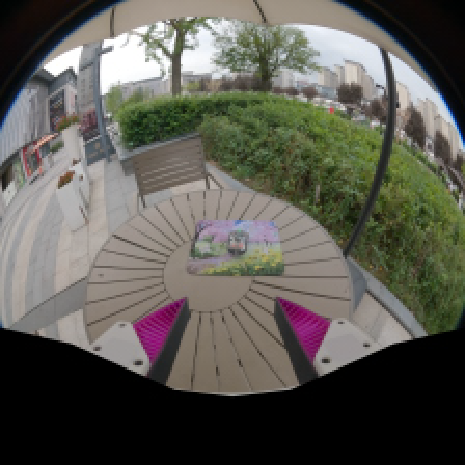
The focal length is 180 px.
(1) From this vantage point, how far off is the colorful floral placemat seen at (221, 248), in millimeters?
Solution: 540
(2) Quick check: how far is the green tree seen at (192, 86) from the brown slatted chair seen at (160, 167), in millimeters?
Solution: 4754
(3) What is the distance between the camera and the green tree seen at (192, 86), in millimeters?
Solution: 3867
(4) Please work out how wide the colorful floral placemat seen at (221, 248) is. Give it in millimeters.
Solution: 264
